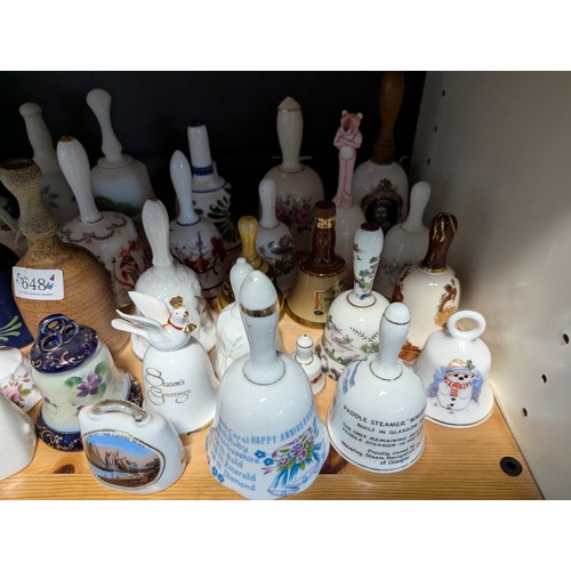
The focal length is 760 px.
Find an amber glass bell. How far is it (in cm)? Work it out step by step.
Position in the image: (318, 272)
Opposite edges: (308, 324), (330, 200)
Span in the image = √((330 - 308)² + (324 - 200)²) = 126 px
Physical span ≈ 9.9 cm
Depth = focal length · physical span / span in the image = 760 · 9.9 / 126 = 59.7 cm
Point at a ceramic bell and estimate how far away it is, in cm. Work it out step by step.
Position in the image: (265, 410)
Opposite edges: (258, 271), (270, 497)
Span in the image = √((270 - 258)² + (497 - 271)²) = 226 px
Physical span ≈ 14.4 cm
Depth = focal length · physical span / span in the image = 760 · 14.4 / 226 = 48.4 cm
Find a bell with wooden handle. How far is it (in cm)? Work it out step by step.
Position in the image: (383, 166)
Opposite edges: (383, 231), (391, 72)
Span in the image = √((391 - 383)² + (231 - 72)²) = 159 px
Physical span ≈ 13.8 cm
Depth = focal length · physical span / span in the image = 760 · 13.8 / 159 = 66.0 cm
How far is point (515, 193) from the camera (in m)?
0.531
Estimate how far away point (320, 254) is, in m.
0.592
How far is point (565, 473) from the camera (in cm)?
48.5
